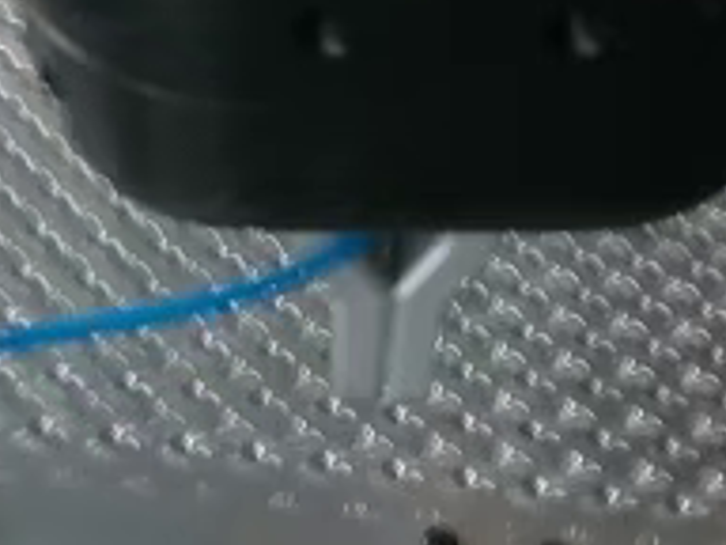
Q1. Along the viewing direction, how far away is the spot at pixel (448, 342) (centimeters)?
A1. 36.2 cm

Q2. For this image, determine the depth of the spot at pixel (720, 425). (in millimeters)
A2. 352 mm

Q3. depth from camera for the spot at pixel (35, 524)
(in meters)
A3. 0.295 m

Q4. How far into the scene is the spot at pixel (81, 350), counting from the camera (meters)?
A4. 0.341 m

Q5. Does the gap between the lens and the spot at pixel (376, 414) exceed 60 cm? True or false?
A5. false

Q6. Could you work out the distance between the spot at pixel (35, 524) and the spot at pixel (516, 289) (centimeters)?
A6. 17.3 cm

